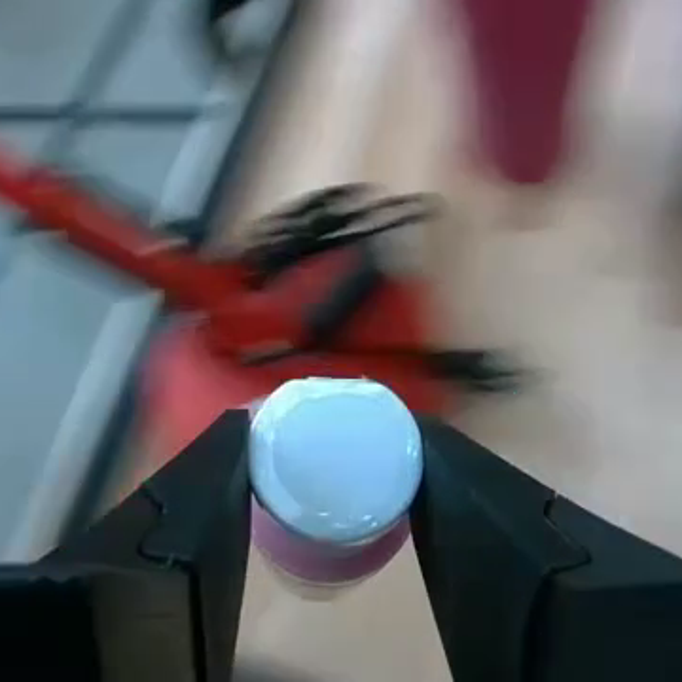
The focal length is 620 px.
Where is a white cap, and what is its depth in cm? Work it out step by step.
Location: (336, 438)
Edges: (336, 379), (336, 542)
Apparent size = 542 - 379 = 163 px
True size ≈ 2.6 cm
Depth = focal length · true size / apparent size = 620 · 2.6 / 163 = 9.9 cm
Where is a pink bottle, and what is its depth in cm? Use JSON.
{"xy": [521, 31], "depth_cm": 24.0}
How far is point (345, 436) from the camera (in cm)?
9.7
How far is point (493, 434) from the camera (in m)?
0.278
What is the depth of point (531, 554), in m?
0.062
